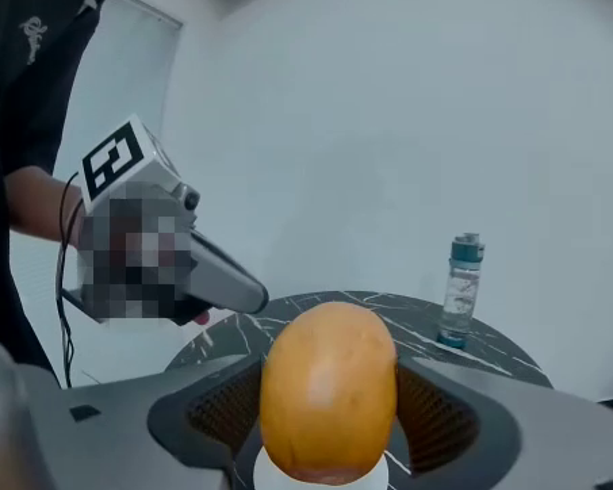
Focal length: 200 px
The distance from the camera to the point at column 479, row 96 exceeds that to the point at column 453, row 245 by 16.0 cm.
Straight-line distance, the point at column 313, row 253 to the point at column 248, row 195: 45.3 cm.
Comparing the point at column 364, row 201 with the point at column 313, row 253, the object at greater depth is the point at column 313, row 253.
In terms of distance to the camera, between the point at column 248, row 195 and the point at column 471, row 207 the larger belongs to the point at column 248, row 195.
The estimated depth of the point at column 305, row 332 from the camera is 8.1 cm.
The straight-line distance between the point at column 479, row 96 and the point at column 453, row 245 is 69.6 cm.
